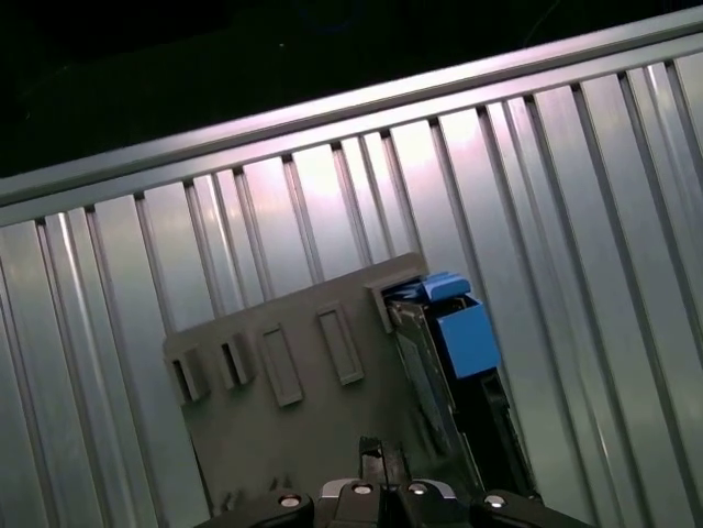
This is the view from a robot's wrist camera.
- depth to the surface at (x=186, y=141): 33.8 cm
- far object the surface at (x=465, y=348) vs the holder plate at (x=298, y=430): The holder plate at (x=298, y=430)
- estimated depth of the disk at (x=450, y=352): 17.6 cm
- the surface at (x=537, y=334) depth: 33.7 cm
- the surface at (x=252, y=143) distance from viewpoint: 34.3 cm
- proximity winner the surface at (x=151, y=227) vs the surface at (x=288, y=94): The surface at (x=151, y=227)
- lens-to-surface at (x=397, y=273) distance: 32.8 cm
